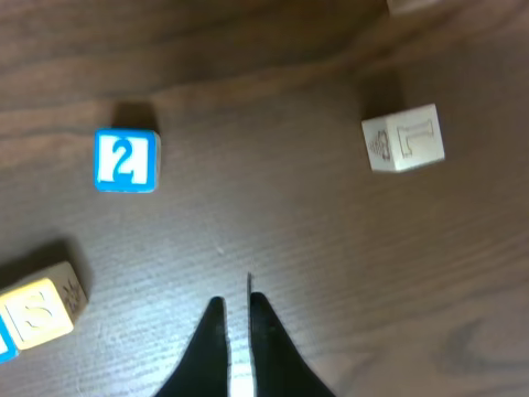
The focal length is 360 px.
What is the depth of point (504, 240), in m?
0.239
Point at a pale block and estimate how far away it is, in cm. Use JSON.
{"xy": [401, 133], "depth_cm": 19.1}
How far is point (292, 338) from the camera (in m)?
0.229
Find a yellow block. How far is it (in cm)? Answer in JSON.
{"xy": [31, 308], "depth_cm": 17.9}
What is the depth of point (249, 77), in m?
0.209
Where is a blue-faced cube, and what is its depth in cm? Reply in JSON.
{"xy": [127, 148], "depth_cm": 17.6}
